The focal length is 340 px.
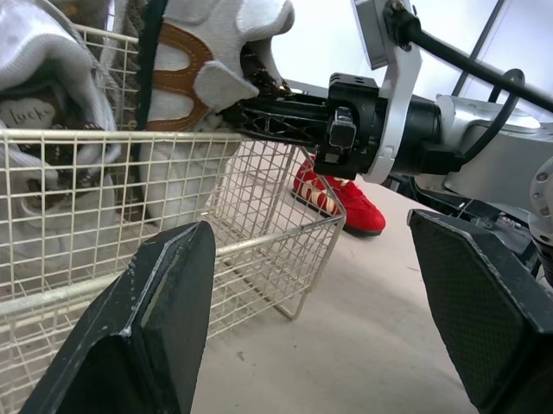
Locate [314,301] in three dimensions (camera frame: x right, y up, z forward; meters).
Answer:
(0.032, -0.087, 0.313)

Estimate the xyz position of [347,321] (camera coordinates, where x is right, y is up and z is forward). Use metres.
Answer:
(0.061, -0.102, 0.302)

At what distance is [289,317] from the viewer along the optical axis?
0.285 meters

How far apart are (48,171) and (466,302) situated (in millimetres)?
181

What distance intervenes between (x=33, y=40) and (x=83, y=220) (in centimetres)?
9.7

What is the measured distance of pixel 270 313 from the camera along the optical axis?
0.283 meters

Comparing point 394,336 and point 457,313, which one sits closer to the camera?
point 457,313

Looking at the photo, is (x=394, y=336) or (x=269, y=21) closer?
(x=269, y=21)

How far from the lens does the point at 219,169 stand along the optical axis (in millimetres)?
221

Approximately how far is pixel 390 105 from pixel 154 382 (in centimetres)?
17.0

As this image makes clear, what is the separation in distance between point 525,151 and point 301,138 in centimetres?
13.0

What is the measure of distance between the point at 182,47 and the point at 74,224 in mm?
115

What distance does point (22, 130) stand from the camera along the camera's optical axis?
0.478ft

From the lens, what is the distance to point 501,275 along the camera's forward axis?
64 mm

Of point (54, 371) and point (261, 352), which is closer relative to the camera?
point (54, 371)

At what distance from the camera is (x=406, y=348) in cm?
29.0

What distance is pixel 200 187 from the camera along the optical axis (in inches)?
8.69

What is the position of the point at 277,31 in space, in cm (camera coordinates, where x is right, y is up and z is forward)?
(-0.1, 8.6, 16.7)

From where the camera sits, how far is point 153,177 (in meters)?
0.200

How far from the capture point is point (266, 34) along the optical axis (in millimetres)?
168

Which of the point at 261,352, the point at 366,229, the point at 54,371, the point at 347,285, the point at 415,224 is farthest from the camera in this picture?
the point at 366,229

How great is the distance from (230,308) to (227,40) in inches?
7.66

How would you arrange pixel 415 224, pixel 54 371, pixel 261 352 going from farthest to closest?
pixel 261 352
pixel 415 224
pixel 54 371
